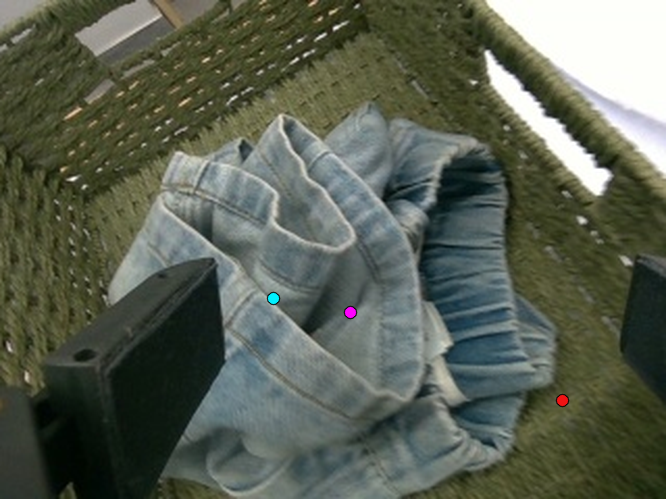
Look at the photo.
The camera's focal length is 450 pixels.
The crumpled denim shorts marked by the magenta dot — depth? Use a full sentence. The crumpled denim shorts marked by the magenta dot lies at roughly 179 millimeters from the camera.
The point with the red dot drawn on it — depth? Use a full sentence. The depth of the point with the red dot drawn on it is 208 millimeters.
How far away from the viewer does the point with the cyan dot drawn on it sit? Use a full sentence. The point with the cyan dot drawn on it sits 166 millimeters from the camera.
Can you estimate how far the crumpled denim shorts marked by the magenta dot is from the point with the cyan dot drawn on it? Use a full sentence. The estimated distance from the crumpled denim shorts marked by the magenta dot to the point with the cyan dot drawn on it is 32 millimeters.
